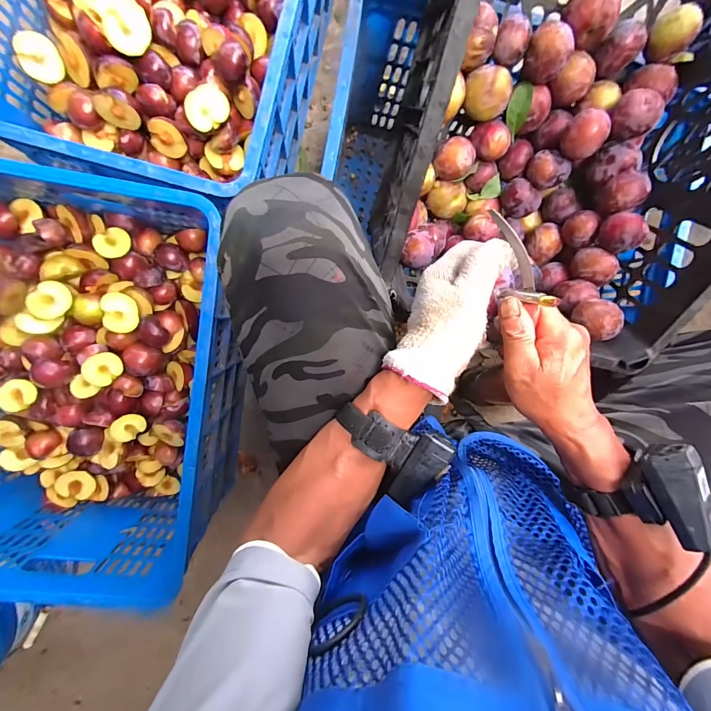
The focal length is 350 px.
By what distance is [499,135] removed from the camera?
18.58 inches

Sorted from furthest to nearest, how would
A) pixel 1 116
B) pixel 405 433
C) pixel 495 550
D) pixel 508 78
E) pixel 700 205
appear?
pixel 1 116 > pixel 508 78 > pixel 700 205 > pixel 405 433 > pixel 495 550

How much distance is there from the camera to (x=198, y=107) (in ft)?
1.618

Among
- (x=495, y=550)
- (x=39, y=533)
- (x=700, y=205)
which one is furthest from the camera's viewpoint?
(x=39, y=533)

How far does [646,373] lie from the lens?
1.458 ft

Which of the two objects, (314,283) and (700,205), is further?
(700,205)

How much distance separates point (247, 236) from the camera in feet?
0.867

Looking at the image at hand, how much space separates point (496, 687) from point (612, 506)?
0.187 m

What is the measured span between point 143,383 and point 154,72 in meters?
0.443

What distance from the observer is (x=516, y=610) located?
8.54 inches

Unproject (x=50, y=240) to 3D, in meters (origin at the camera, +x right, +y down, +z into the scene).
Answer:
(-0.440, -0.166, 0.506)

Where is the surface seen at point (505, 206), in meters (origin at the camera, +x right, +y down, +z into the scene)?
(0.217, -0.215, 0.509)

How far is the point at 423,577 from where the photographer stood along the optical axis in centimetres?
21.0

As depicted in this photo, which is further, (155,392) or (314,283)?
(155,392)

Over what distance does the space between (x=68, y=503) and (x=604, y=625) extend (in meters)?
0.748

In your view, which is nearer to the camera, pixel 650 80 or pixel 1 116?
pixel 650 80

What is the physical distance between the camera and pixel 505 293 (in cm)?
31.1

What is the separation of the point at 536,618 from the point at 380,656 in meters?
0.098

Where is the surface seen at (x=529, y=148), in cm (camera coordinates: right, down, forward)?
(24.0, -28.6, 48.5)

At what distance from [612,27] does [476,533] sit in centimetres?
56.9

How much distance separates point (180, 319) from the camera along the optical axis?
1.852ft

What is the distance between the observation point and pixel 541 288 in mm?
513

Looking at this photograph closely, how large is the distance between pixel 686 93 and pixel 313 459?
61.4 centimetres
